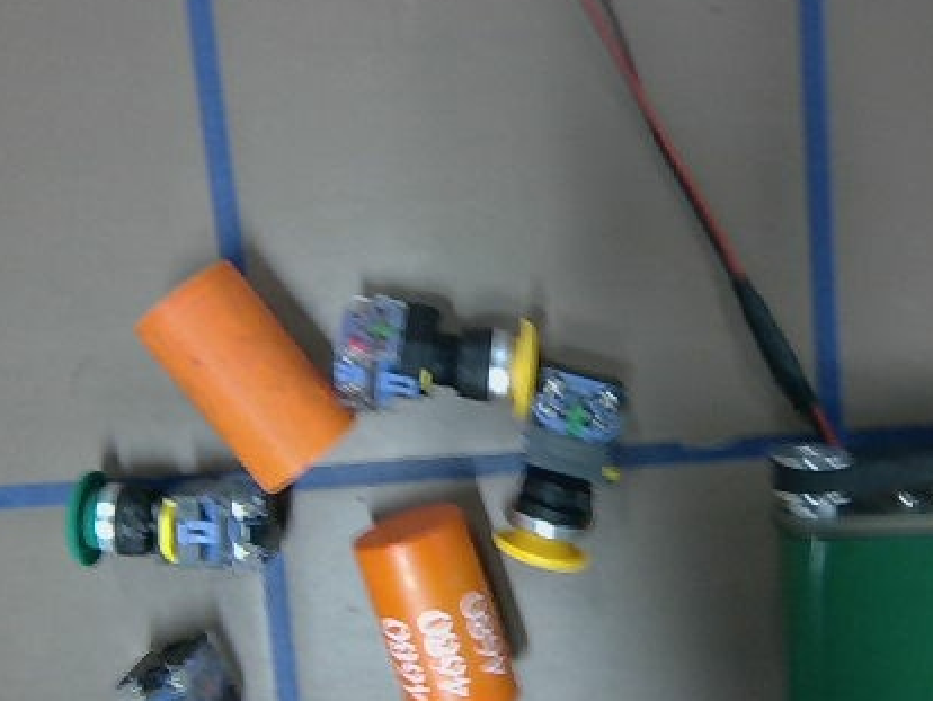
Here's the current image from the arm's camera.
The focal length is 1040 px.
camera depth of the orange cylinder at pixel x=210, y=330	39 cm
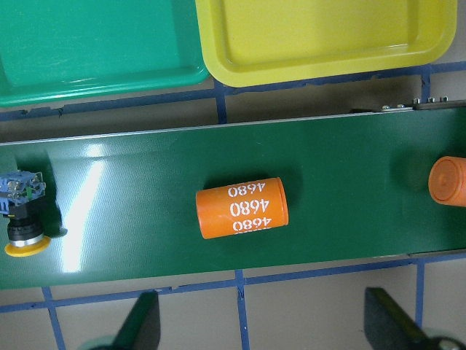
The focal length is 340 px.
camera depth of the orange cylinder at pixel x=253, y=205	30 cm
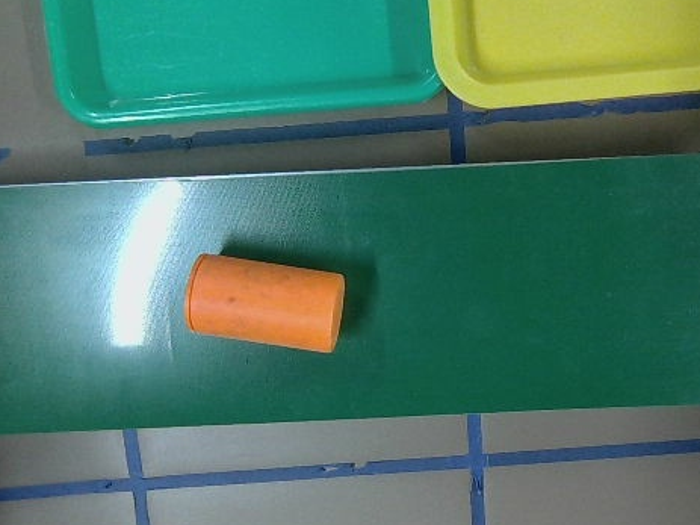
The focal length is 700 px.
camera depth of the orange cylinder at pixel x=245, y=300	39 cm
